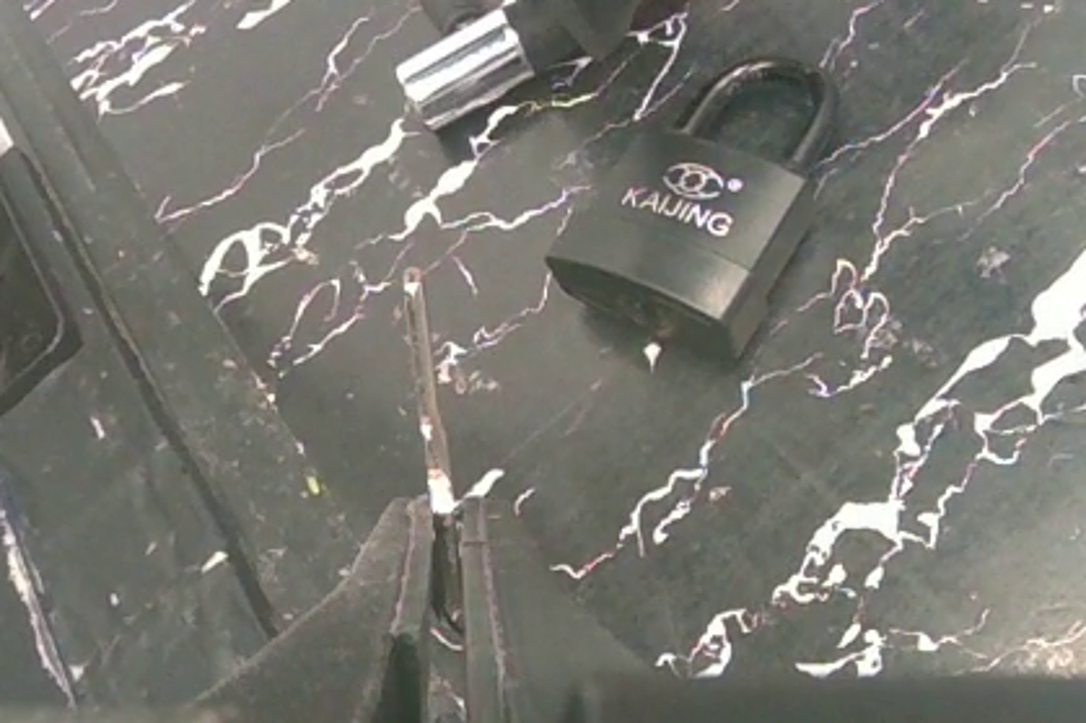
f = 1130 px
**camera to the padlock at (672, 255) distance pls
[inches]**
11.1 inches

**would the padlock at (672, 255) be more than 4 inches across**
nope

